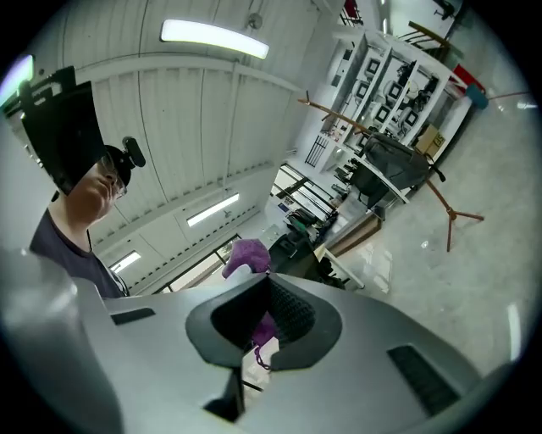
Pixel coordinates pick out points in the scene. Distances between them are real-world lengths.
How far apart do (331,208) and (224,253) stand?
5736 mm

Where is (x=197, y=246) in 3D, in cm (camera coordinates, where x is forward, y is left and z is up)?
(348.3, 214.1, -96.9)

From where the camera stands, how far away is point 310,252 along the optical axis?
1138 millimetres

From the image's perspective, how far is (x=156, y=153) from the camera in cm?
124.7

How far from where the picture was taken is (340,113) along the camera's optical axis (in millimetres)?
1873

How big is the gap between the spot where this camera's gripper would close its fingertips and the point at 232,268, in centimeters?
11.1

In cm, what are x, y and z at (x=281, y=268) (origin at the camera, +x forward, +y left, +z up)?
(90.5, -9.0, -40.4)

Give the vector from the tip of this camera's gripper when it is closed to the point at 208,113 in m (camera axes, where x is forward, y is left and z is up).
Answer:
(1.306, 0.836, 1.454)

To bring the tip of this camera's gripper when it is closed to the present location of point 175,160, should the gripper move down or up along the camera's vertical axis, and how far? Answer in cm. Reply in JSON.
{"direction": "up", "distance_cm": 82.7}

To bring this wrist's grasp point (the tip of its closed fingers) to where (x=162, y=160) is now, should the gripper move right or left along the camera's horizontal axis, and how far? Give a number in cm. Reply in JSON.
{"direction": "left", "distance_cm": 145.7}

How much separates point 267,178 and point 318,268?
3283mm

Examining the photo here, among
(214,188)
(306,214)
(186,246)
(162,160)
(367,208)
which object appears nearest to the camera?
(162,160)

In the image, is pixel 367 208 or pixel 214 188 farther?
pixel 214 188

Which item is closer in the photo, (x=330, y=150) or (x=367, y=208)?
(x=367, y=208)

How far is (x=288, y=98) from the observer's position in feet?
7.153

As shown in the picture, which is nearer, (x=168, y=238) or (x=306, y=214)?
(x=168, y=238)

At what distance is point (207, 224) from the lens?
3.313m

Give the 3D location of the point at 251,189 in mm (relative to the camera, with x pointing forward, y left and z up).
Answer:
(3821, 556, 740)

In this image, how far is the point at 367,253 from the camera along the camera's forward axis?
1.760m

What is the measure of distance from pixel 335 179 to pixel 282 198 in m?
3.827

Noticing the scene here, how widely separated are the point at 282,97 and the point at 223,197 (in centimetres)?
258.1

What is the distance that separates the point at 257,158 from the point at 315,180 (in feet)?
17.958

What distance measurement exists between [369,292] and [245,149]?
122.66 inches

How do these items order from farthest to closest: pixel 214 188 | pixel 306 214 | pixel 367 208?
1. pixel 306 214
2. pixel 214 188
3. pixel 367 208

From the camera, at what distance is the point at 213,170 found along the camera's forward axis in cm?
225.5

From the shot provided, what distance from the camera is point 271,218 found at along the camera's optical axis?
4938 millimetres

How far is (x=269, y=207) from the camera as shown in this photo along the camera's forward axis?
5.291m
